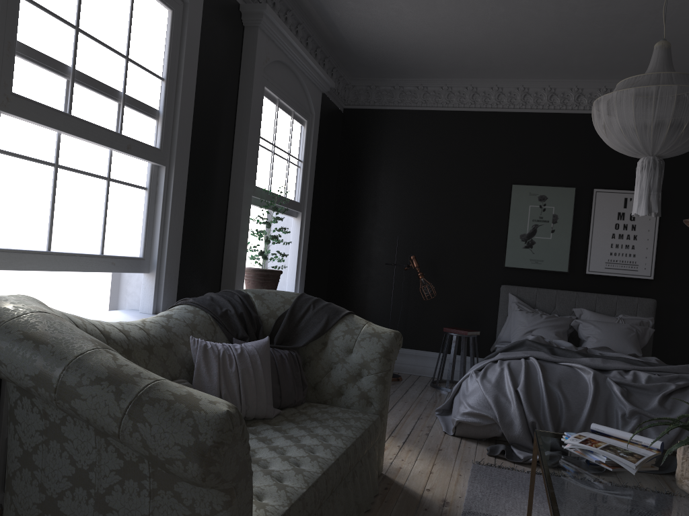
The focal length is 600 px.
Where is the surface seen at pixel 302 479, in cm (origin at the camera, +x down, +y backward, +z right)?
(89, -252, -18)

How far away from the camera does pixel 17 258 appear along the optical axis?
289 cm

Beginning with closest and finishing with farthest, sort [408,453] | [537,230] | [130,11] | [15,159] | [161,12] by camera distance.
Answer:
[15,159]
[130,11]
[161,12]
[408,453]
[537,230]

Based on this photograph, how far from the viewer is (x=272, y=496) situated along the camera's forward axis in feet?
7.56

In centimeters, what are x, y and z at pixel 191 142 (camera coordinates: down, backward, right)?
(-95, -446, -114)

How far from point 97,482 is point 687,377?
182 inches

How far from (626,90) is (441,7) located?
8.62 ft

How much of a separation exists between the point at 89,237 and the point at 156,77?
115 cm

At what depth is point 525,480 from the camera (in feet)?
13.3

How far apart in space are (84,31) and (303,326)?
2.15m

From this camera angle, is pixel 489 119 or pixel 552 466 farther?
pixel 489 119

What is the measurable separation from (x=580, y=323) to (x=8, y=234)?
602 centimetres

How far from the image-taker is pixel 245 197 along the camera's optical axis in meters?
5.12

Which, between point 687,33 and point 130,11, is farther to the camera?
point 687,33

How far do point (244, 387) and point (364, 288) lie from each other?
496 centimetres

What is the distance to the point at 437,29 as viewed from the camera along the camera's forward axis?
6251 mm

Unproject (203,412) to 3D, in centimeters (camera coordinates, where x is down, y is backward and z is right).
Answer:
(38, -159, -38)

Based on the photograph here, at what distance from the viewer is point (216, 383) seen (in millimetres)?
3157

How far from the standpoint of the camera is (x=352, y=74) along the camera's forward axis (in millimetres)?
7941

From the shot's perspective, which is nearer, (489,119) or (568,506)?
(568,506)

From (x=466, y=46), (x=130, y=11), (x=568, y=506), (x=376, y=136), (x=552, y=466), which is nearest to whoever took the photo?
(x=568, y=506)

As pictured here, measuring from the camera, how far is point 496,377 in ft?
16.5

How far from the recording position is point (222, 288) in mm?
5121
